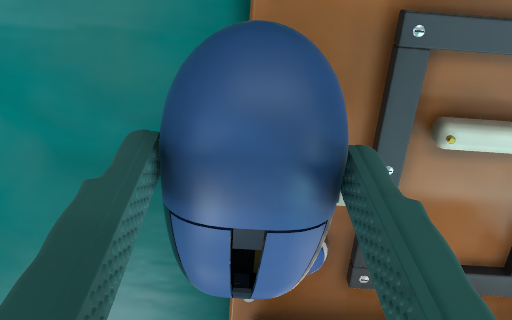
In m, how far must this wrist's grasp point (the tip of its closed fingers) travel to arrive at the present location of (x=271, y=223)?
0.028

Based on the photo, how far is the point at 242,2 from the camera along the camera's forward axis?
0.670 feet

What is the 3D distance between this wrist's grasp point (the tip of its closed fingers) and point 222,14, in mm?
75

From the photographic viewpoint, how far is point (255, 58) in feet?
0.445

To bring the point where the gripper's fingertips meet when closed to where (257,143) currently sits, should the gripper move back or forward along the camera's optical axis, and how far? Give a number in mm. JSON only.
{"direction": "back", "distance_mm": 32}

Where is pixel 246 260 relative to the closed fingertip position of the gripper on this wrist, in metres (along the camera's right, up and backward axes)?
(-0.002, -0.042, -0.027)

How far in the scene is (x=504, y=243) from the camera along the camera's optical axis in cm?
24.7

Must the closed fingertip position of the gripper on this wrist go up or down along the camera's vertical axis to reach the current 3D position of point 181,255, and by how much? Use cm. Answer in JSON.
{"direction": "down", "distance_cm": 3.5}

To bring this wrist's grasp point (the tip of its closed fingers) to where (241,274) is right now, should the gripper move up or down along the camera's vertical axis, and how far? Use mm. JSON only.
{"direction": "down", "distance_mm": 47}

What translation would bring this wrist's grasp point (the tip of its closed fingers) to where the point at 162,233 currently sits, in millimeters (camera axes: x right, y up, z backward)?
(-49, -40, -87)

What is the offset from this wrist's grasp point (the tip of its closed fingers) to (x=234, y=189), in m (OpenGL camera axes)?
(-0.005, -0.009, 0.026)

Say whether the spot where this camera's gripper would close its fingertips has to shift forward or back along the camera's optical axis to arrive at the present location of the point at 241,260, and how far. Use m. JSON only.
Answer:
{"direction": "forward", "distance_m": 0.027}

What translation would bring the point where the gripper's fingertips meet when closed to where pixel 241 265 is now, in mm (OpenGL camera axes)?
(-5, -44, -29)

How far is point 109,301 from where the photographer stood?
0.340 feet

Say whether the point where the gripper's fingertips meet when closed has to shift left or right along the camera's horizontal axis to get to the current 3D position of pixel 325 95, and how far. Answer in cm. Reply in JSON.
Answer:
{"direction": "right", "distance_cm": 2.2}

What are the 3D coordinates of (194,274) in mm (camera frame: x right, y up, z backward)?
(-23, -42, -175)

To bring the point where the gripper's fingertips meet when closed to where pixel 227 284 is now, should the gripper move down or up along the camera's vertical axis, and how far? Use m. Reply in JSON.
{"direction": "down", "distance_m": 0.046}
